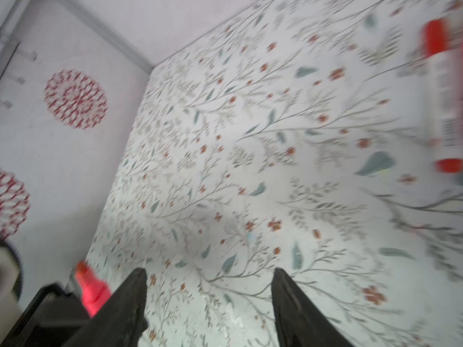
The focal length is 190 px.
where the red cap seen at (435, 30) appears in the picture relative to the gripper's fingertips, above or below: above
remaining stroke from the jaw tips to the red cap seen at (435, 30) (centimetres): 16.2
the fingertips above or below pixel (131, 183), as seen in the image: below
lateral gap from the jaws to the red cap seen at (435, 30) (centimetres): right by 22.5
